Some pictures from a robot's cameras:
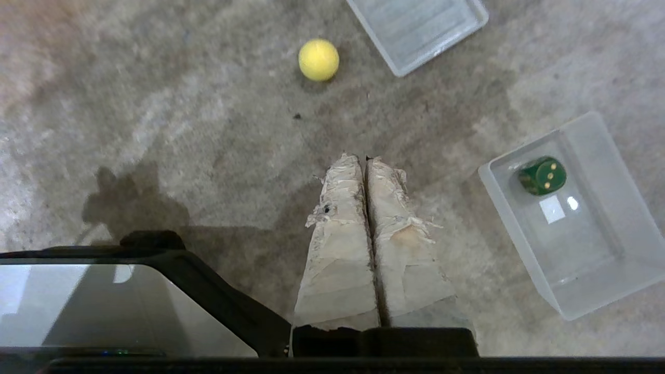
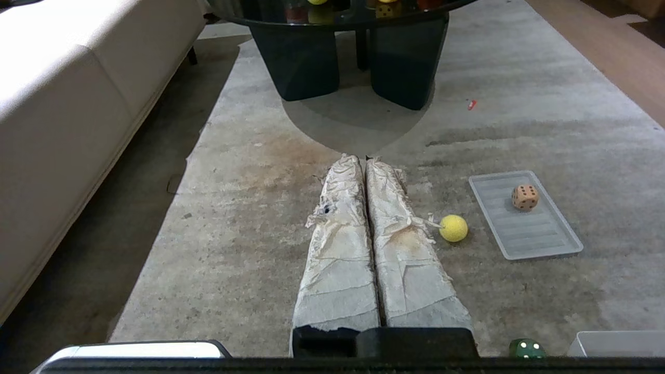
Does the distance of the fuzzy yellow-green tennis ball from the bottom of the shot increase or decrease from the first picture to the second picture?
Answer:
decrease
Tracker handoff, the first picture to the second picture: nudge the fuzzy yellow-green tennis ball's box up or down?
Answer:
down
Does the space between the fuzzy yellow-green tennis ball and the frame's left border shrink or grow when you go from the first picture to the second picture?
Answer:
grow
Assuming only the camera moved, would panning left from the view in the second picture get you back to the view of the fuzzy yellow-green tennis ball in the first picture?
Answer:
no
